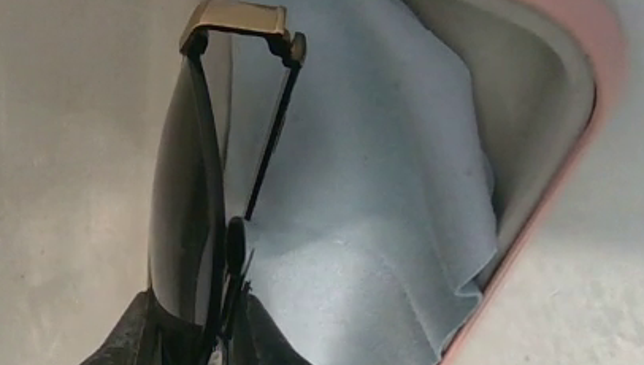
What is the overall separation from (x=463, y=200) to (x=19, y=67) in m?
0.077

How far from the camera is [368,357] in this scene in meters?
0.152

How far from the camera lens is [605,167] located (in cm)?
11.9

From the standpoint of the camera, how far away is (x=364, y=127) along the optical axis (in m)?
0.118

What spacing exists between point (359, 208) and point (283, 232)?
0.019m

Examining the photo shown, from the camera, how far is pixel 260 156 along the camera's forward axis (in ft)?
0.424

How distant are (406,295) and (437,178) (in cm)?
2.9

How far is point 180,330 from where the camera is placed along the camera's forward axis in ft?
0.388

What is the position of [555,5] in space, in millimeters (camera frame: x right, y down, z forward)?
(32, -24, 104)

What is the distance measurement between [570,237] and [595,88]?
3.1 cm

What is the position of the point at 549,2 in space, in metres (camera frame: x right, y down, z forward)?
(0.031, -0.025, 0.104)

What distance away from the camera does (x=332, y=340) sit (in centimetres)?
15.2

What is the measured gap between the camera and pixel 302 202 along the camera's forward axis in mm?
133

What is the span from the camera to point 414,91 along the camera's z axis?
111 mm

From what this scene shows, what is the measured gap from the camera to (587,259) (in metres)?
0.127

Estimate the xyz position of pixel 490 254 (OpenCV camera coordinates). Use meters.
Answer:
(0.029, 0.013, 0.127)

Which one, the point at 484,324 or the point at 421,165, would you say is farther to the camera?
the point at 484,324

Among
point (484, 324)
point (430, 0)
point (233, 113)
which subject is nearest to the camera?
point (430, 0)

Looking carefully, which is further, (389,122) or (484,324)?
(484,324)

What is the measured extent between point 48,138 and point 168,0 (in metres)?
0.033

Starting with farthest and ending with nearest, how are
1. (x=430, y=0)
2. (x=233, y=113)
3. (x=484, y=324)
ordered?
(x=484, y=324) > (x=233, y=113) > (x=430, y=0)

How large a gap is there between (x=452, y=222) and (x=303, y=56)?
39 millimetres
